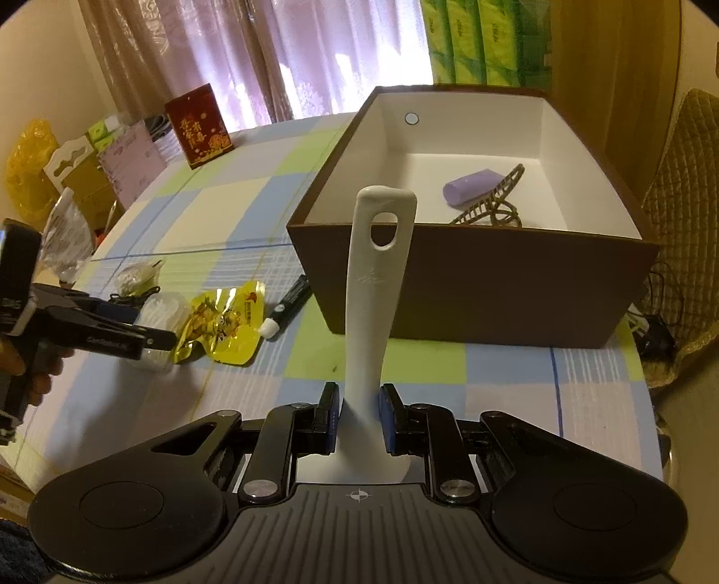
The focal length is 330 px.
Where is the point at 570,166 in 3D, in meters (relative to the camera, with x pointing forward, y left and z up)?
(0.297, -0.237, 0.162)

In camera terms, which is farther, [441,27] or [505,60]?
[441,27]

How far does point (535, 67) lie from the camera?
36.7 cm

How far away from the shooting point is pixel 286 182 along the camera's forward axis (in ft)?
1.600

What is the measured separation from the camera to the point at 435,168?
44.2 centimetres

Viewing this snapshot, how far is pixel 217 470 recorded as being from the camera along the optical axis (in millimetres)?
65

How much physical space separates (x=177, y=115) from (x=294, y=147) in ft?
0.843

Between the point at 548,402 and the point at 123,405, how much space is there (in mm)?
391

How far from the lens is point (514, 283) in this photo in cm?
19.9

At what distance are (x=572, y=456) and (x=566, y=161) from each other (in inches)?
14.79

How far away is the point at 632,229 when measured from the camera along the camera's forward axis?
0.178m

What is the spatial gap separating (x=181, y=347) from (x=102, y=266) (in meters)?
0.338

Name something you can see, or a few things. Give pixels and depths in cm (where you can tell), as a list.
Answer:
- brown box (471,287): 21.3 cm
- wire hair clip (494,206)
- purple roll (471,186): 36.0 cm
- white spoon (382,269)

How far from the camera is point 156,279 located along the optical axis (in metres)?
0.395

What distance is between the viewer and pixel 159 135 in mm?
1219

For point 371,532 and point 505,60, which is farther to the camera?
point 505,60

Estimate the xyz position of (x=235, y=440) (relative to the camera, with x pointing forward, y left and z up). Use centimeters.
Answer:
(8.0, 3.2, -3.4)

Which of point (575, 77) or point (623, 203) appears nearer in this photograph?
point (623, 203)
